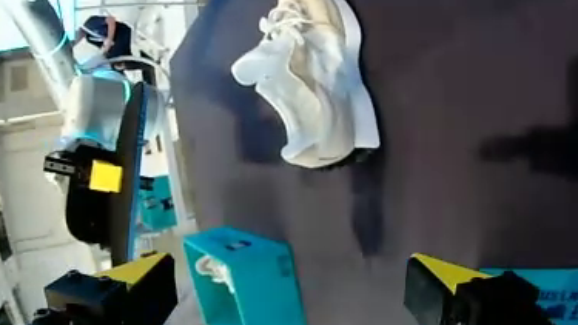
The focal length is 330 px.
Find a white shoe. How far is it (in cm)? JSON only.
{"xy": [302, 67], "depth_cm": 37.6}
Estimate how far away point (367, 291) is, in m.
0.468
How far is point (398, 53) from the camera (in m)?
0.375
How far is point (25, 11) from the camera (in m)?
0.446
